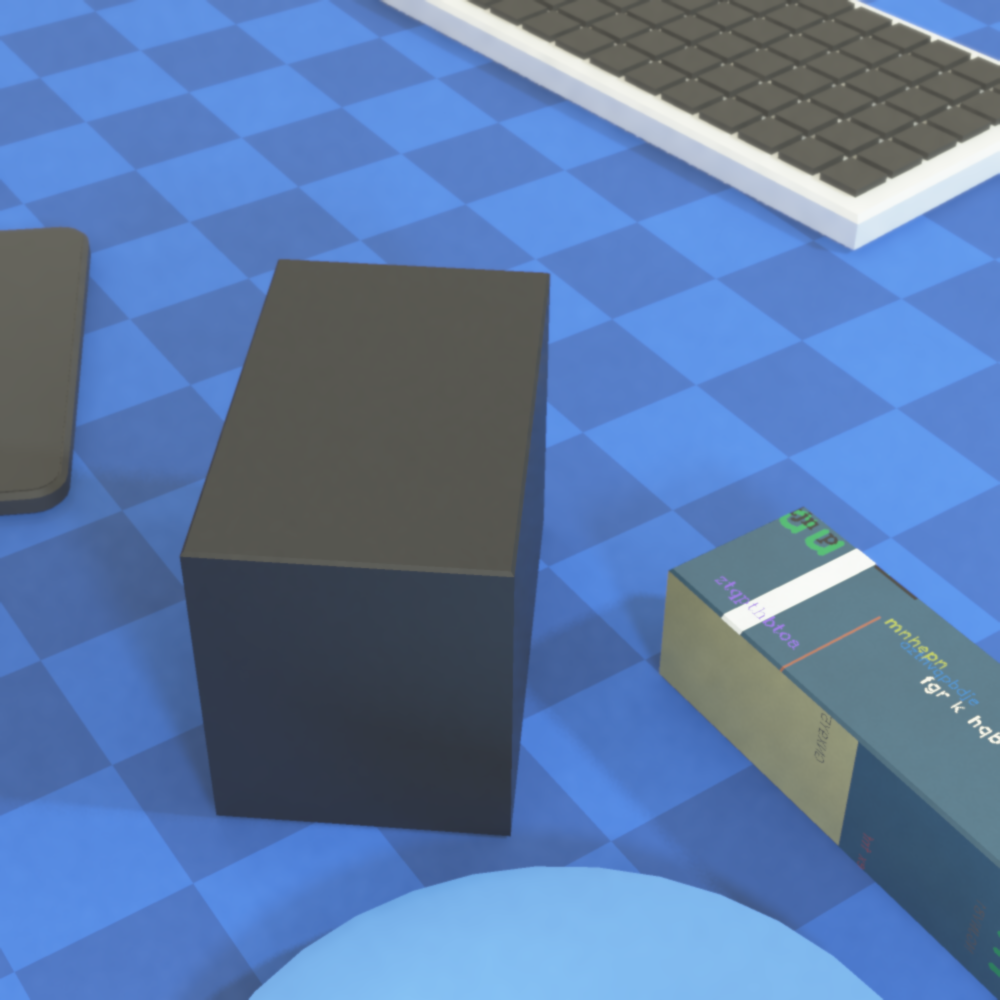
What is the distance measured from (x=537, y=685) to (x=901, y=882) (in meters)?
0.10

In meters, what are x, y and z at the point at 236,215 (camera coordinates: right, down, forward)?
(-0.091, -0.098, 0.632)

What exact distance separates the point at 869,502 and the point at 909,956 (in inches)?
6.06

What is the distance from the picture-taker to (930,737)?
0.40 metres

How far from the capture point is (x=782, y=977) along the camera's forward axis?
37.7 centimetres

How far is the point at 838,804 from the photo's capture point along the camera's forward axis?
41.3 cm

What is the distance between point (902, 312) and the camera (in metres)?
0.59

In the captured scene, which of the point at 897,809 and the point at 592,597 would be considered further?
the point at 592,597

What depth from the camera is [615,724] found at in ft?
1.47

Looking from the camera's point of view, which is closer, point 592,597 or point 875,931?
point 875,931

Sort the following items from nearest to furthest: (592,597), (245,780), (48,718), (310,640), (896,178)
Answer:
(310,640) < (245,780) < (48,718) < (592,597) < (896,178)

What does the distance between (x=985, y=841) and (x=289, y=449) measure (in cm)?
16.8

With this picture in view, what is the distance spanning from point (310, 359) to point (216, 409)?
0.13 m

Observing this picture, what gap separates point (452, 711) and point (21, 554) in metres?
0.16

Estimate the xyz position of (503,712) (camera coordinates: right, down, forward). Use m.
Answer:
(0.001, 0.046, 0.395)

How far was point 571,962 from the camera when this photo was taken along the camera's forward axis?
38.3 cm

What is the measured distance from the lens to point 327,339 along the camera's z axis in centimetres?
43.2

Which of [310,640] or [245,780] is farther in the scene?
[245,780]

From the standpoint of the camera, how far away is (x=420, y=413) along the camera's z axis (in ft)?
1.35

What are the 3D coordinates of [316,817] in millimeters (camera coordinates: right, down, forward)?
(-42, 73, 423)

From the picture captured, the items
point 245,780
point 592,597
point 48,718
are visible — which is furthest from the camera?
point 592,597

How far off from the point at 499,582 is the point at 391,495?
0.03 metres

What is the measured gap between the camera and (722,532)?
0.51 meters
